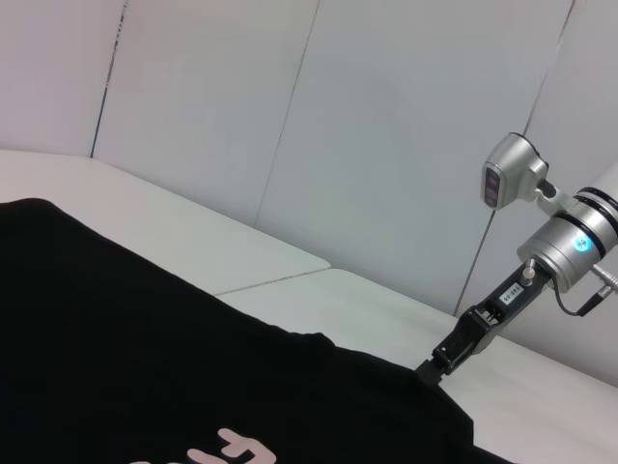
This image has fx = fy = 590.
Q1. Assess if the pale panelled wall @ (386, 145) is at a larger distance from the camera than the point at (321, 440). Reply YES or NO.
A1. YES

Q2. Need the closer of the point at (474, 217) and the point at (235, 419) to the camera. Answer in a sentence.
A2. The point at (474, 217) and the point at (235, 419) differ in depth, and the closer of them is the point at (235, 419).

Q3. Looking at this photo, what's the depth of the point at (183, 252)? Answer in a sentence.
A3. The range from the camera to the point at (183, 252) is 74.6cm.

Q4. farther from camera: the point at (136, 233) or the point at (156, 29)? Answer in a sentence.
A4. Checking the point at (136, 233) against the point at (156, 29), the farther from the camera turns out to be the point at (156, 29).

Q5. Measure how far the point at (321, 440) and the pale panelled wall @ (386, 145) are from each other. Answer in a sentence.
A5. The pale panelled wall @ (386, 145) lies at a distance from the point at (321, 440) of about 54.7cm.

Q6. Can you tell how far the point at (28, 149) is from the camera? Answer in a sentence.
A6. The camera sees the point at (28, 149) at a depth of 101.1cm.

